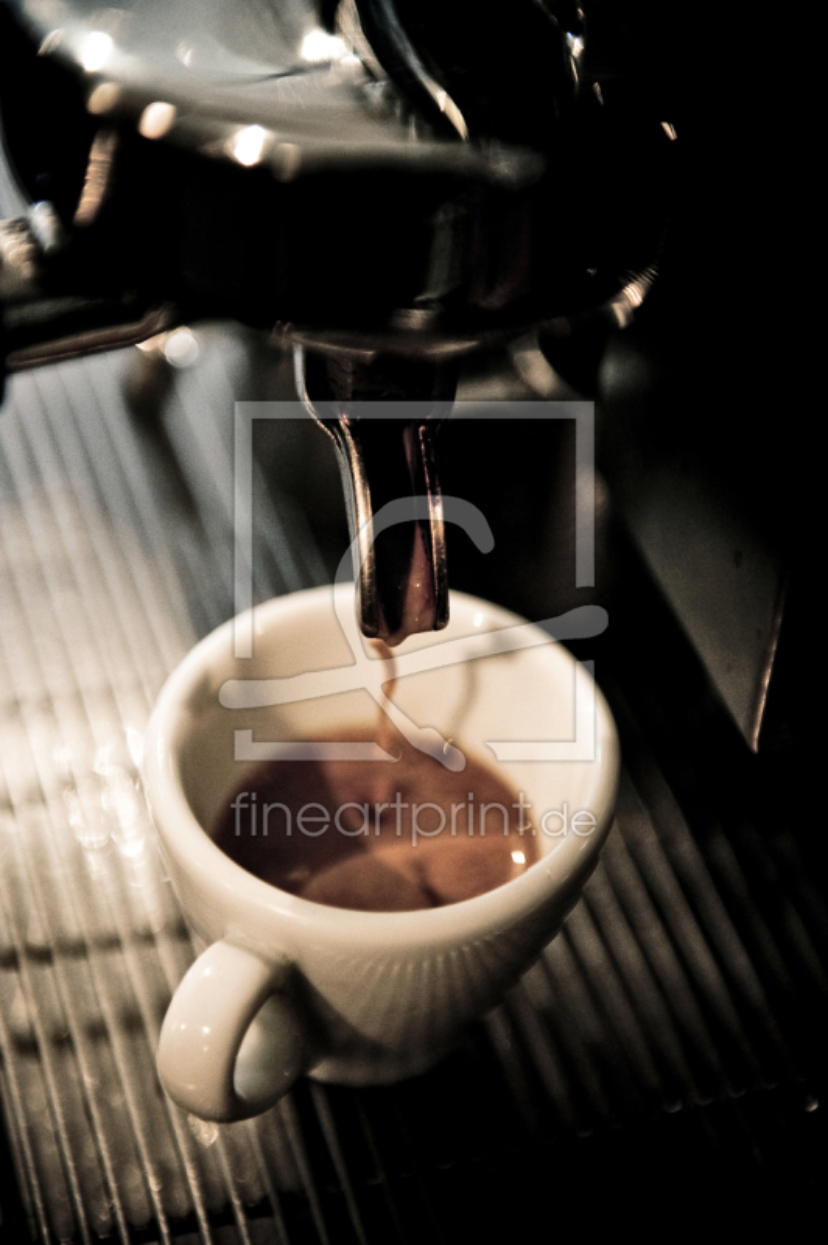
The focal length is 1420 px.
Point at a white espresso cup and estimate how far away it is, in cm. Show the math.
Location: (360, 957)
Edge pixels: (206, 1116), (495, 607)
Span in the image = √((495 − 206)² + (1116 − 607)²) = 585 px
Actual span ≈ 8.2 cm
Distance from the camera = focal length × actual span ÷ span in the image = 1420 × 8.2 ÷ 585 = 19.9 cm
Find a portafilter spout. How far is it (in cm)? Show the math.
Location: (386, 480)
Edge pixels: (368, 355), (411, 632)
Span in the image = √((411 − 368)² + (632 − 355)²) = 280 px
Actual span ≈ 3.4 cm
Distance from the camera = focal length × actual span ÷ span in the image = 1420 × 3.4 ÷ 280 = 17.2 cm
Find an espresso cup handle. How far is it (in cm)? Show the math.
Location: (229, 1037)
Edge pixels: (220, 1121), (240, 946)
Span in the image = √((240 − 220)² + (1121 − 946)²) = 176 px
Actual span ≈ 2.2 cm
Distance from the camera = focal length × actual span ÷ span in the image = 1420 × 2.2 ÷ 176 = 17.8 cm
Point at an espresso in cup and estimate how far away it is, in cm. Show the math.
Location: (380, 830)
Edge pixels: (221, 824), (533, 833)
Span in the image = √((533 − 221)² + (833 − 824)²) = 312 px
Actual span ≈ 5.0 cm
Distance from the camera = focal length × actual span ÷ span in the image = 1420 × 5.0 ÷ 312 = 22.8 cm
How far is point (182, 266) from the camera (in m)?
0.160
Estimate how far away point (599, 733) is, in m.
0.206
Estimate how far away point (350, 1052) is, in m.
0.199
